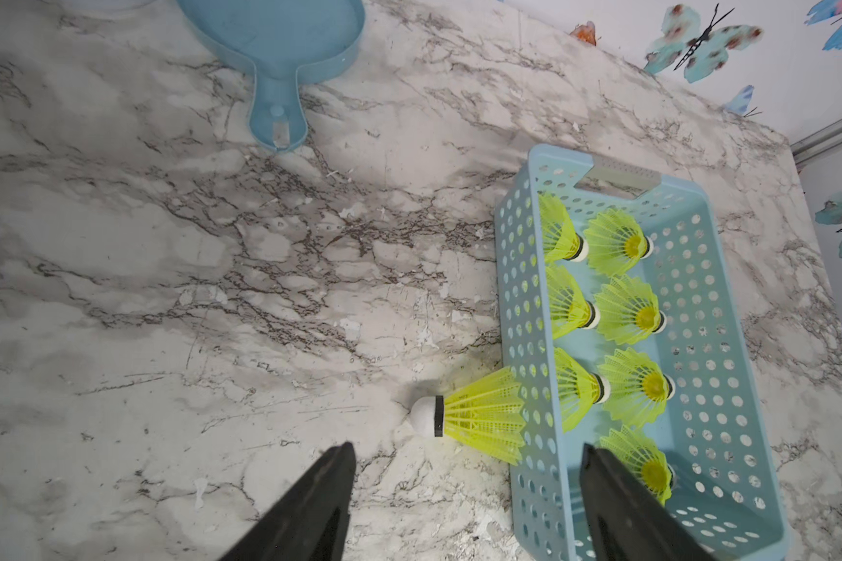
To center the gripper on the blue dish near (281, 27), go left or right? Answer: Left, that's it.
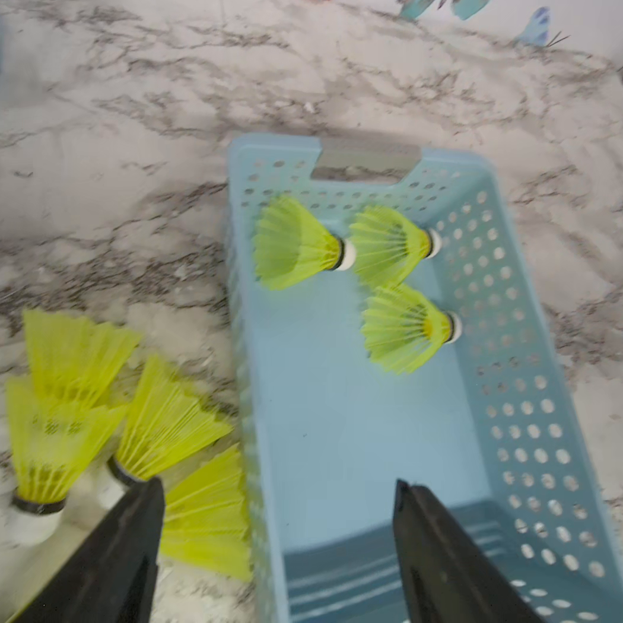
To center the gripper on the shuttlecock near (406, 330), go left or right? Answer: Right, that's it.
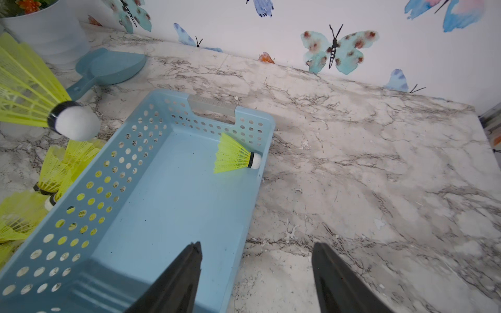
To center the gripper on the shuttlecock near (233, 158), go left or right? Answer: Left, that's it.
